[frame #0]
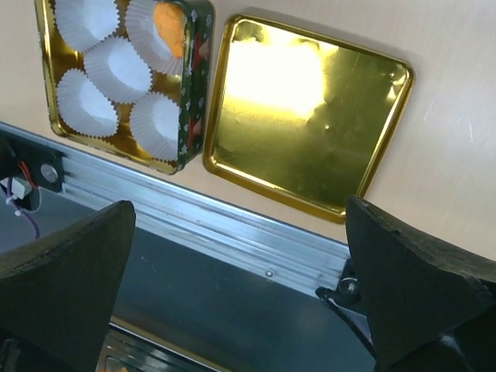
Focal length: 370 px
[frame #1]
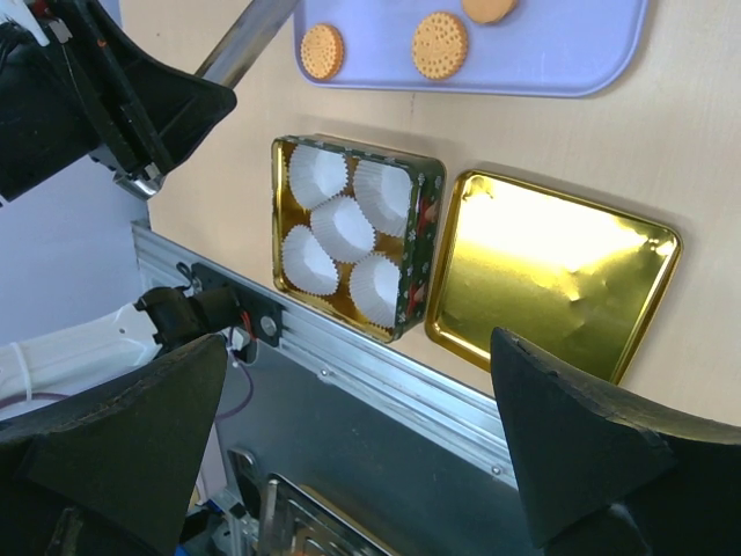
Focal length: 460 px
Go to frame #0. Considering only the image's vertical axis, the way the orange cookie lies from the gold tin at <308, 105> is up.
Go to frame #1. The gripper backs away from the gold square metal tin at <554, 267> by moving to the left.
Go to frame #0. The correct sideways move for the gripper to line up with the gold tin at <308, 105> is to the right.
